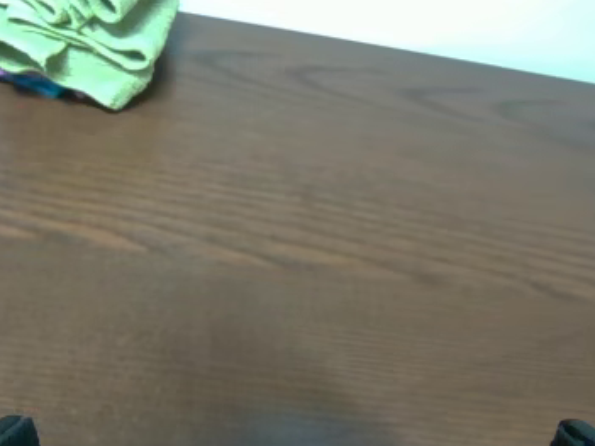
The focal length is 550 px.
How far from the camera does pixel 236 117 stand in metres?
0.442

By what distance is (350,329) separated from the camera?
29.9 centimetres

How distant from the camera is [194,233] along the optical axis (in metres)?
0.333

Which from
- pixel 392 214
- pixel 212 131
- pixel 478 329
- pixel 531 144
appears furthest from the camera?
pixel 531 144

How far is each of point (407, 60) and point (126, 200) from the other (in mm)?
368

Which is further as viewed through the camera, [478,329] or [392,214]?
[392,214]

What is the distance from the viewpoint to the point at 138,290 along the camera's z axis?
0.292m

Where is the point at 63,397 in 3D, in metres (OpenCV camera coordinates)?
(-0.104, 0.077, 0.238)

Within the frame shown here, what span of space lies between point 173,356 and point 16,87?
27.3cm

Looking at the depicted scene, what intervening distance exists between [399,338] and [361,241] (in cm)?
7.7

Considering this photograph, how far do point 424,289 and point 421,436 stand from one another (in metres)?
0.101

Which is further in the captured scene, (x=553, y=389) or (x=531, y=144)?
(x=531, y=144)

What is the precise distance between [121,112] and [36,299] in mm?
186

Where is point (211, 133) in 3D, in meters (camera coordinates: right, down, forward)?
(-0.066, -0.067, 0.419)

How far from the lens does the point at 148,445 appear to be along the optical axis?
0.229 m

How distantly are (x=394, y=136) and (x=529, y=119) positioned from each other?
16.4 cm

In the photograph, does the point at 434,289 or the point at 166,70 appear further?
the point at 166,70

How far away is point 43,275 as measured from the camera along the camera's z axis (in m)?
0.287

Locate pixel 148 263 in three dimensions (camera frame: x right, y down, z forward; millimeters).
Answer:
(-84, 23, 308)

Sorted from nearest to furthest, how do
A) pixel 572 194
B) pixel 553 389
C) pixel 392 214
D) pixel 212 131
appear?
pixel 553 389, pixel 392 214, pixel 212 131, pixel 572 194

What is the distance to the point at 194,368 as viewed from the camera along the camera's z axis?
0.262 m

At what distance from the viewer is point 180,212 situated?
1.129ft

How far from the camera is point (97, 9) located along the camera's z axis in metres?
0.371
